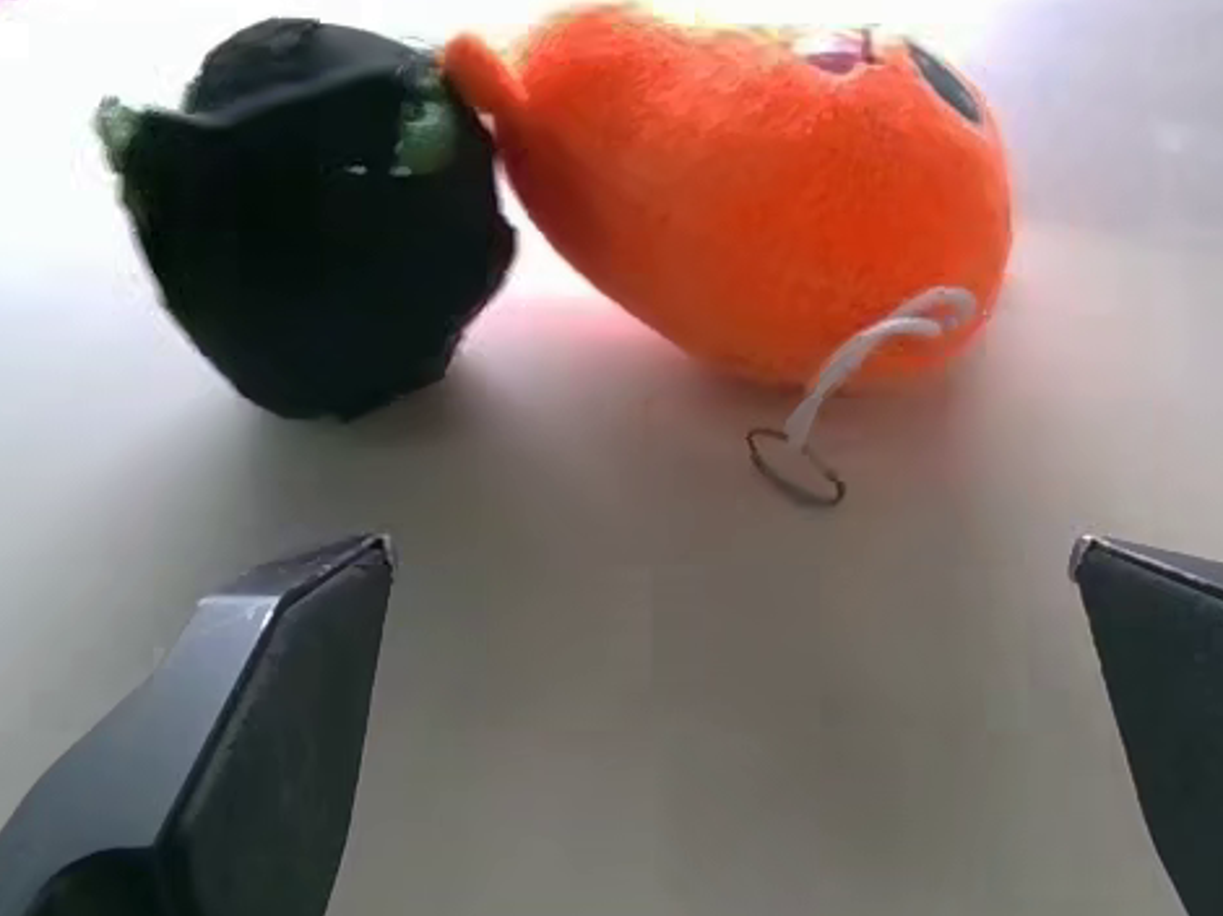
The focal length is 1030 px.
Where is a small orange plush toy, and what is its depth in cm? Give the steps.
Location: (745, 188)
Edge pixels: (706, 363), (739, 28)
Apparent size = √((739 - 706)² + (363 - 28)²) = 337 px
Physical size ≈ 5.3 cm
Depth = focal length × physical size / apparent size = 1030 × 5.3 / 337 = 16.2 cm
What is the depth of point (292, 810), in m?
0.075
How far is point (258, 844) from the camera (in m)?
0.070
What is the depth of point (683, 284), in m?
0.166
